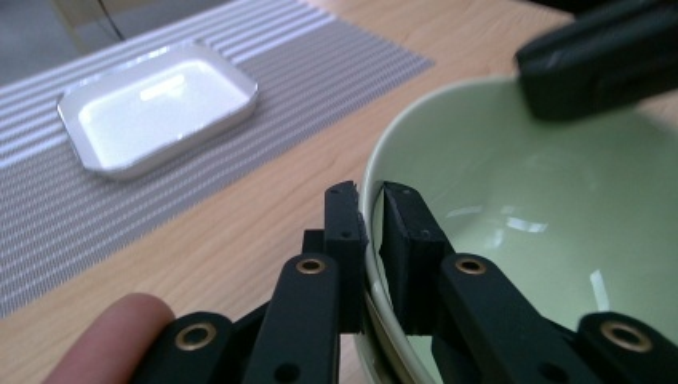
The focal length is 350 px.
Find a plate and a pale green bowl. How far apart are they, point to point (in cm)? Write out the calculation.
Plate: pixel (143, 112), depth ≈ 31.2 cm
Pale green bowl: pixel (549, 196), depth ≈ 14.7 cm
Gap in the image plane ≈ 27.7 cm
Depth gap = 31.2 - 14.7 = 16.5 cm
Straight-line distance = sqrt(gap in the image plane^2 + depth gap^2) = sqrt(27.7^2 + 16.5^2) = 32.2 cm
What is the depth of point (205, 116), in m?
0.302
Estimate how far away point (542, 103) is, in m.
0.124
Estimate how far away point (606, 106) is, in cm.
12.1
